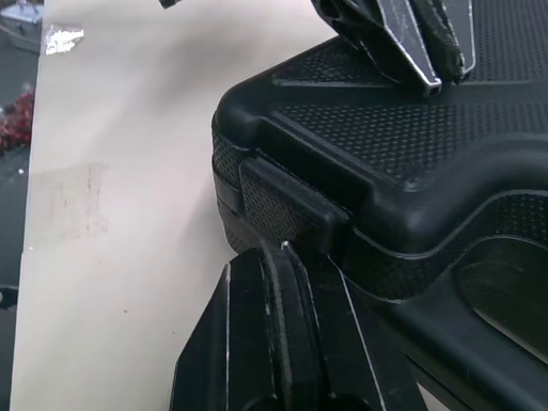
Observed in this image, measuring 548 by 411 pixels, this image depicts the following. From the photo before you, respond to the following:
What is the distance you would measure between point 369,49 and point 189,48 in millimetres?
166

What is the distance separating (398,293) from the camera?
0.08 metres

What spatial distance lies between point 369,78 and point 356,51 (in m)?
0.01

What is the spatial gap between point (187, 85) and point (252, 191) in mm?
132

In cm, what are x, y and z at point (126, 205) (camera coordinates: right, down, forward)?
(-5.7, 0.0, 15.7)

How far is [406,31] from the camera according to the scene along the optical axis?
0.10 meters

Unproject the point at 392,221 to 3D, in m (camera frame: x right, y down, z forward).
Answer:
(0.021, 0.003, 0.077)

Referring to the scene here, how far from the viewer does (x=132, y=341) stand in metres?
0.12

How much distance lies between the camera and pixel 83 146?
182 mm

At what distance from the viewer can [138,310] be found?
12.6 cm

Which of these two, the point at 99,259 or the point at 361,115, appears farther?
the point at 99,259

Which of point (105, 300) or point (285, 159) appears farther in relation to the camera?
point (105, 300)

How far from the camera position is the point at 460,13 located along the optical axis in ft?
0.33

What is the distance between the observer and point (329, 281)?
7.7 cm

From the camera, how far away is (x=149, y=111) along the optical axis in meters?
0.20

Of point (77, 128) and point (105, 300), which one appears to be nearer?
point (105, 300)

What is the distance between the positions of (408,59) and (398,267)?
47mm
